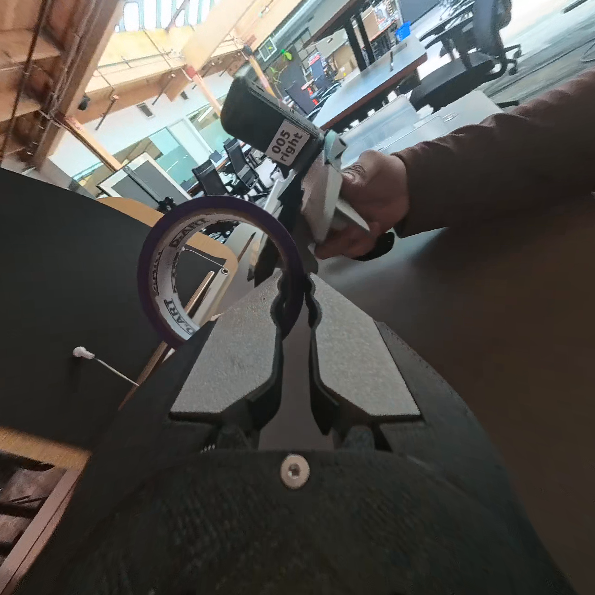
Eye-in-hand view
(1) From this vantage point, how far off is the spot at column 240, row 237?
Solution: 807 mm.
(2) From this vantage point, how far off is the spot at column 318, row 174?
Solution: 171 mm.
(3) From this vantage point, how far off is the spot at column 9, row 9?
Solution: 3014 mm.
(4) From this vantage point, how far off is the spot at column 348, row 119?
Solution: 1492 mm.
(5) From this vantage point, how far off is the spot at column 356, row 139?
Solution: 488 mm.
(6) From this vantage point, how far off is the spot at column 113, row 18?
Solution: 3341 mm.
